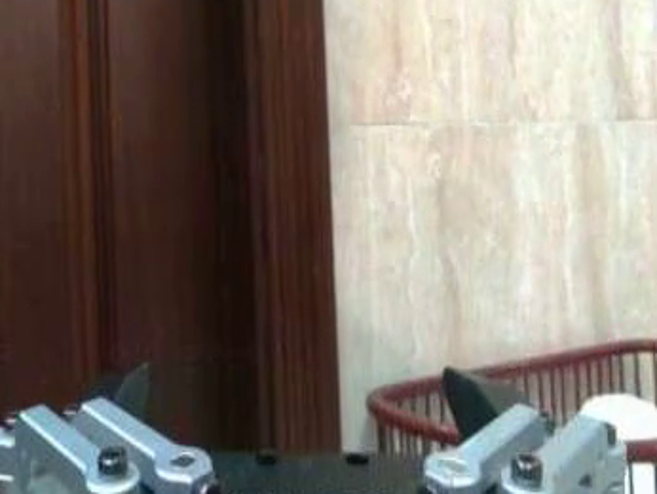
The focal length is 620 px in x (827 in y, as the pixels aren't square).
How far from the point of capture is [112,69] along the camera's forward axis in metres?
0.612

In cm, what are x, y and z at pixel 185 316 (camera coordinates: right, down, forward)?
(-15.3, 5.5, 65.2)

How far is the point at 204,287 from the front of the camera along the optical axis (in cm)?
65.9

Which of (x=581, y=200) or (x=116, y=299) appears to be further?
(x=581, y=200)

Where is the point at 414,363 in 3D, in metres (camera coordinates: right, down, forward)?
(0.086, 0.089, 0.657)

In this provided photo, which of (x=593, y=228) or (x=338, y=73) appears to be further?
(x=593, y=228)

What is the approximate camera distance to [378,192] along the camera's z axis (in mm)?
638

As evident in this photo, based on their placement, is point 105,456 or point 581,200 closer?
point 105,456

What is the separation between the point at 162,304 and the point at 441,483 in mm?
543

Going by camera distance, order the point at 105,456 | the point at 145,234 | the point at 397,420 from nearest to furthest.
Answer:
the point at 105,456, the point at 397,420, the point at 145,234

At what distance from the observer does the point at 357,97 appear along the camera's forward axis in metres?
0.626

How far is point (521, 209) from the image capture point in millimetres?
719

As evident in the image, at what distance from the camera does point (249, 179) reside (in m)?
0.587

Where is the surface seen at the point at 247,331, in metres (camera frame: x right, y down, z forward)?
(-0.081, 0.062, 0.610)

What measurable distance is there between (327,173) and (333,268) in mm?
68

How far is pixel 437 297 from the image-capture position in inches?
26.32

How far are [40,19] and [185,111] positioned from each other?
6.27 inches

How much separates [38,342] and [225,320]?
0.186 metres

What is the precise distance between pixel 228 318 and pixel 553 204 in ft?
1.261

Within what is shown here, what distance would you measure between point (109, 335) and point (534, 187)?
19.02 inches

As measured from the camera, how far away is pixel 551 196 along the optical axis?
73.8 centimetres

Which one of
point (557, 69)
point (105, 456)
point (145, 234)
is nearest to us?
point (105, 456)

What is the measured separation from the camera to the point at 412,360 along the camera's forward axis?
25.81 inches
